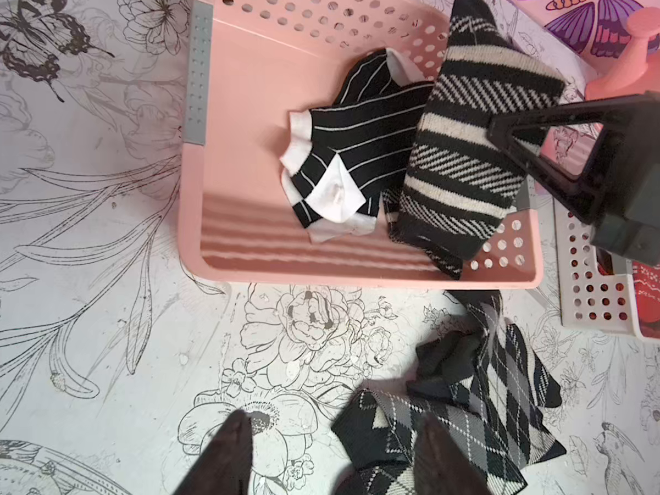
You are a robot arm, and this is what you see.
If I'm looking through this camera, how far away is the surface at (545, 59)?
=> 53.7 cm
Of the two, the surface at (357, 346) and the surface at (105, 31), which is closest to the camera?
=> the surface at (105, 31)
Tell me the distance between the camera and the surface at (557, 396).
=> 41.1 cm
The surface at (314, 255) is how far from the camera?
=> 30.3 cm
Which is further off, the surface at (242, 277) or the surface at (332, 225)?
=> the surface at (332, 225)
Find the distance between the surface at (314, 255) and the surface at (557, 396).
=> 32.0 cm
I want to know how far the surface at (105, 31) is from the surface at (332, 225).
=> 20.7 cm
